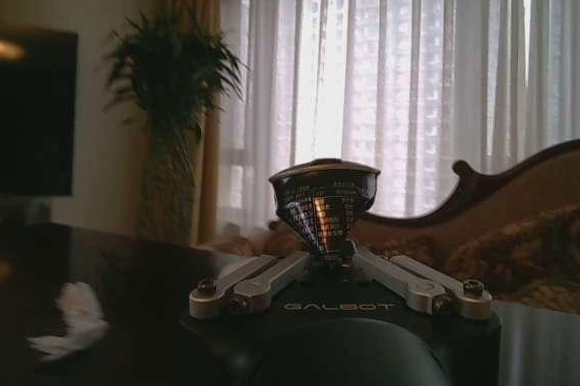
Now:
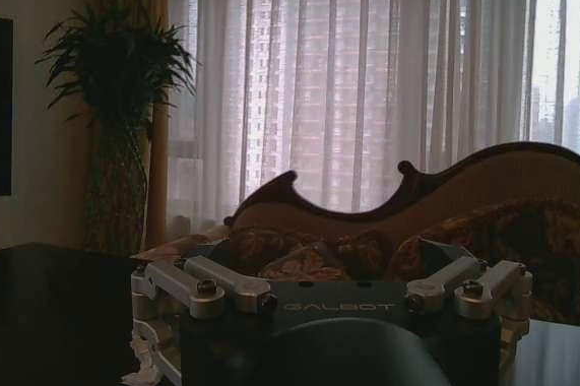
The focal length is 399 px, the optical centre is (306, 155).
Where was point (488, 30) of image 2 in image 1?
[557, 20]
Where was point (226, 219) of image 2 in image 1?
[271, 225]
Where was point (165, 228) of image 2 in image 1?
[214, 233]
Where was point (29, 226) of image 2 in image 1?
[90, 228]
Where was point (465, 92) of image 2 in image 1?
[532, 89]
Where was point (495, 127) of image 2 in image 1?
[569, 123]
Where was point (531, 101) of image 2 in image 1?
out of view
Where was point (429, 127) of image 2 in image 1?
[490, 126]
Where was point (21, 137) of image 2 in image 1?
[85, 143]
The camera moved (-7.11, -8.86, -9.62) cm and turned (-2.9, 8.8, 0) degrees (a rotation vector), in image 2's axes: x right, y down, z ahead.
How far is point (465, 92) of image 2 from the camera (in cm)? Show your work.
In image 1: (532, 89)
Lens distortion: small
With the camera's turn undone = (532, 89) rotated by (2.9, -8.8, 0) degrees = (459, 73)
Shift in y = 73 − 92 = -19 px
Pixels from centre = 73 − 155 = -82 px
Depth = (focal length × move down − pixels from centre × move ahead) / shift = (399 × (-8.86) − (-82) × (-9.62)) / (-19) = (-3535.14 − 788.84) / (-19) = -4323.98 / (-19) = 227.6 cm
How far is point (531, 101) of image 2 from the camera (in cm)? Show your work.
In image 1: out of view, so can't triangulate
Depth by eye ≈ 218.8 cm
